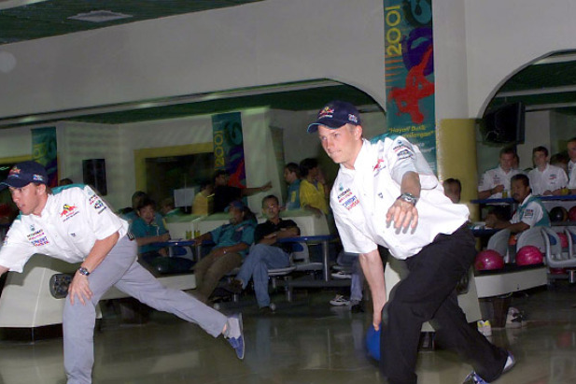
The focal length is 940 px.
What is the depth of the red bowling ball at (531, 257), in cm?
821.1
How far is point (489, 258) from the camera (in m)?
7.203
